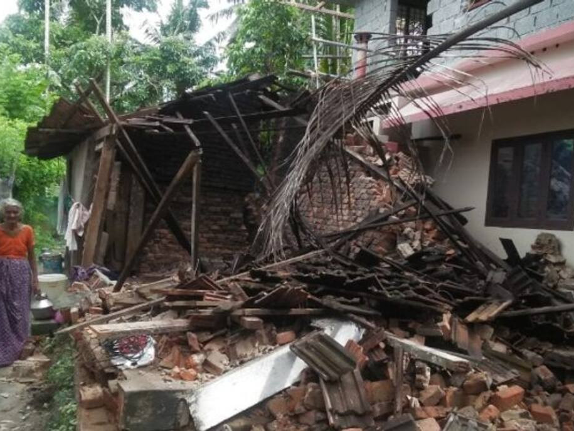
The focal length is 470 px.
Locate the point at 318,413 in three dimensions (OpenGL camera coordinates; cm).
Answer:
(20, -125, -298)

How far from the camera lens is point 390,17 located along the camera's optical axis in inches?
347

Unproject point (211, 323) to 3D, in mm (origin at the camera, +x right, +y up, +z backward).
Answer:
(-593, -840, -3661)

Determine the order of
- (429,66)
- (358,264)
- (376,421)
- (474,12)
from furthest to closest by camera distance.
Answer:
1. (474,12)
2. (358,264)
3. (429,66)
4. (376,421)

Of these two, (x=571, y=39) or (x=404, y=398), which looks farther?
(x=571, y=39)

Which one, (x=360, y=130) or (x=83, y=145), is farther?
(x=83, y=145)

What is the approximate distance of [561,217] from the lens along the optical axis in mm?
5530

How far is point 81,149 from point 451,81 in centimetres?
752

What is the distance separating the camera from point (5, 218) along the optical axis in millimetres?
5293

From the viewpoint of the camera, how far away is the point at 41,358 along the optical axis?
5500 millimetres

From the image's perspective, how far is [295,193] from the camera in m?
3.89

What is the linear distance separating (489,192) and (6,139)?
11805mm

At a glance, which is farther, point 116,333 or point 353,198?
point 353,198

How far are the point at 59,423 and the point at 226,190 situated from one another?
604 cm

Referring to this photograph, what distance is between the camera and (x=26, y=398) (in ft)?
15.5

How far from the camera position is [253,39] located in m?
13.5

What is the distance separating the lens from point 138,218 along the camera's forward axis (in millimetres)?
8386

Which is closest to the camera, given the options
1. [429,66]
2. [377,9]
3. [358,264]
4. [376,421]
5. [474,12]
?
[376,421]

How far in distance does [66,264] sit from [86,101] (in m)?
4.50

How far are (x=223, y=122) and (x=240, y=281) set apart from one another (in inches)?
139

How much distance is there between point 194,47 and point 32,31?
761 centimetres

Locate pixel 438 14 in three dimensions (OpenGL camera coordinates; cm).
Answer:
(243, 322, -761)

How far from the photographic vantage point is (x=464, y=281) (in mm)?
4952
